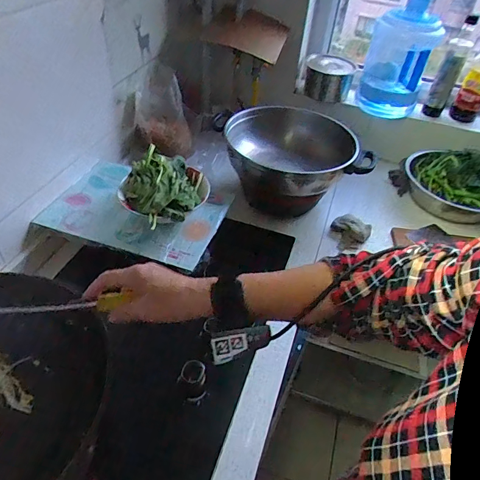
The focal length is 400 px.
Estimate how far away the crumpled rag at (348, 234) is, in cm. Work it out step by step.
Edges: (330, 229), (372, 229)
Actual size ≈ 10.2 cm
Size in the image = 372 - 330 = 42 px
Depth = focal length × actual size / size in the image = 400 × 10.2 / 42 = 97.1 cm
